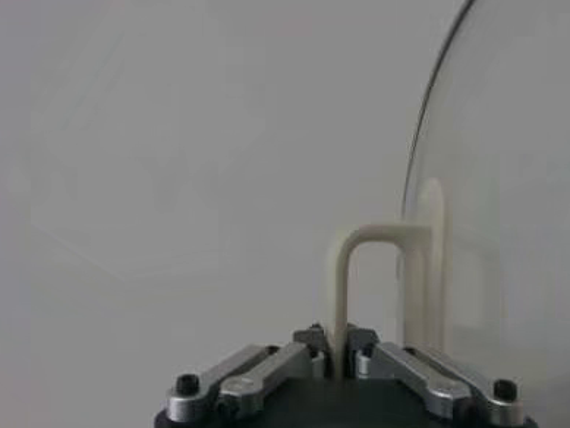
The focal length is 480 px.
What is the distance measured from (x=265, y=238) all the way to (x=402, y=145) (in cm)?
19.4

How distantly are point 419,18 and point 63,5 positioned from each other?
417mm

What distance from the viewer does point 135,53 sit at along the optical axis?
1.896 ft

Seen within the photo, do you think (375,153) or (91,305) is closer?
(375,153)

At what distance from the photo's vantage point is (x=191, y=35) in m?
0.567

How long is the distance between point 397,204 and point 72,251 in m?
0.405

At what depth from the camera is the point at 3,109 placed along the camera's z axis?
0.605 m

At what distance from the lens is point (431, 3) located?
52.6 centimetres

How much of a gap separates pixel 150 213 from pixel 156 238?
1.23 inches

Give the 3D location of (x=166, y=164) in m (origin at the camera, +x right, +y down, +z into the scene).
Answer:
(-0.142, -0.059, 0.589)

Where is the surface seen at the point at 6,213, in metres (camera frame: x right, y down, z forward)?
(-0.345, -0.001, 0.617)

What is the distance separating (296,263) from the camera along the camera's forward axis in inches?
22.86

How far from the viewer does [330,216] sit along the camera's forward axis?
1.865 ft

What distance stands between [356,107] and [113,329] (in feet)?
1.337

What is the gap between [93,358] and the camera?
631 mm

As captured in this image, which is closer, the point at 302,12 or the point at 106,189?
the point at 302,12

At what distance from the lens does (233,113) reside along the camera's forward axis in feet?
1.872

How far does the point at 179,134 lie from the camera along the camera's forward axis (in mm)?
582

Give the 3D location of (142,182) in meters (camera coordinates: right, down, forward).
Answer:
(-0.171, -0.038, 0.595)

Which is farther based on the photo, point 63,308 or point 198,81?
point 63,308
